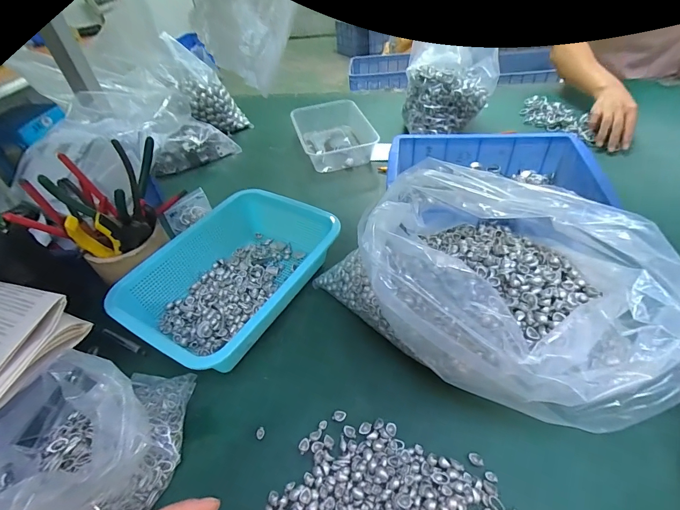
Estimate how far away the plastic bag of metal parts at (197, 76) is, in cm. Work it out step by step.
Edges: (162, 32), (251, 128)
Actual size ~ 28.6 cm
Size in the image = sqrt((251 - 162)**2 + (128 - 32)**2) = 131 px
Focal length ~ 360 px
Depth = focal length * actual size / size in the image = 360 * 28.6 / 131 = 78.6 cm
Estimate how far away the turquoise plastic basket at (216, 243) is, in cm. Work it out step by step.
Edges: (292, 198), (161, 352)
Actual size ~ 27.6 cm
Size in the image = sqrt((292 - 161)**2 + (352 - 198)**2) = 202 px
Depth = focal length * actual size / size in the image = 360 * 27.6 / 202 = 49.2 cm
